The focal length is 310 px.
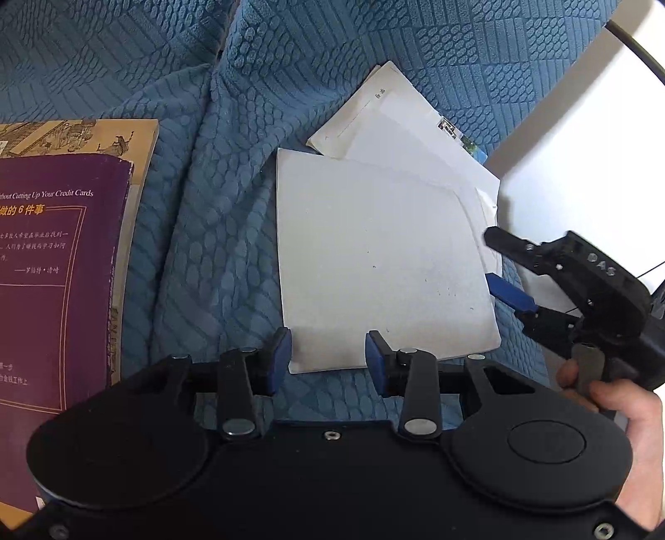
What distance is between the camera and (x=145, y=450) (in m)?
0.047

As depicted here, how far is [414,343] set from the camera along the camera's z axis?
20.8 cm

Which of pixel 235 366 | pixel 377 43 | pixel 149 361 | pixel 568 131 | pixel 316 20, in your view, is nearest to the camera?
pixel 235 366

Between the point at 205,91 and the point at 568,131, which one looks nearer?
the point at 205,91

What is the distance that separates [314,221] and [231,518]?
0.638ft

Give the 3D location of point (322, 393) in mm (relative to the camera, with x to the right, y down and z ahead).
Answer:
(-5, 73, 167)

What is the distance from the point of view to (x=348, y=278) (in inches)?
8.21

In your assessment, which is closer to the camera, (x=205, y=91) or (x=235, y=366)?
(x=235, y=366)

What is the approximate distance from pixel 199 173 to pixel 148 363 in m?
0.129

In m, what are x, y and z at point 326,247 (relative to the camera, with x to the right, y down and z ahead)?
(-0.003, -0.011, 0.212)

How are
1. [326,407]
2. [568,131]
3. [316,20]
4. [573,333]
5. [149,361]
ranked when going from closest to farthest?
1. [149,361]
2. [326,407]
3. [573,333]
4. [316,20]
5. [568,131]

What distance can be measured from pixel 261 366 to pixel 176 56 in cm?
28.4

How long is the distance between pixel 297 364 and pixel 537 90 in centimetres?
38.8

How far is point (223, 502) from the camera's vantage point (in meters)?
0.039

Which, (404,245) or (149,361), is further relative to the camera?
(404,245)

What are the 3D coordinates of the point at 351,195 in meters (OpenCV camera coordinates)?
(0.016, -0.054, 0.244)

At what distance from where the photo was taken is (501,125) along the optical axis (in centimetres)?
32.5

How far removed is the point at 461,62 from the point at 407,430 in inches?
13.90

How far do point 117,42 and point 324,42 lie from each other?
204 millimetres

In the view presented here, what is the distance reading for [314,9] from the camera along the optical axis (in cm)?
20.3

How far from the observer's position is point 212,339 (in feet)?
0.492

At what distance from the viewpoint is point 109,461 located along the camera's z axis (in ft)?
0.133

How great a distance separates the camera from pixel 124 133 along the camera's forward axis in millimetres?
168
